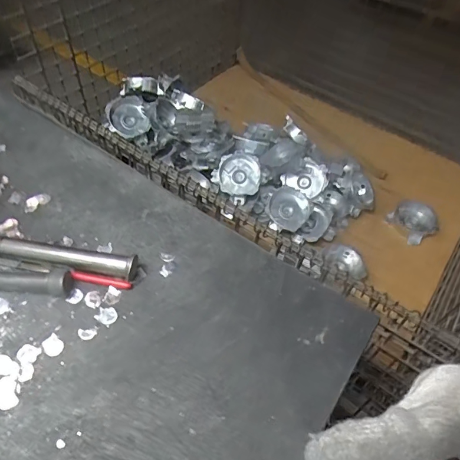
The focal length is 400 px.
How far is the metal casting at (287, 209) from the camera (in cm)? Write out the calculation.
Endpoints: (272, 193), (304, 223)
Real size: about 12.7 cm
Size in the image = sqrt((304 - 272)^2 + (223 - 193)^2) = 44 px
Depth = focal length * real size / size in the image = 400 * 12.7 / 44 = 115.5 cm
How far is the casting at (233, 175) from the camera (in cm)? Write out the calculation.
Endpoints: (220, 160), (259, 189)
Real size: about 14.4 cm
Size in the image = sqrt((259 - 220)^2 + (189 - 160)^2) = 49 px
Depth = focal length * real size / size in the image = 400 * 14.4 / 49 = 117.6 cm
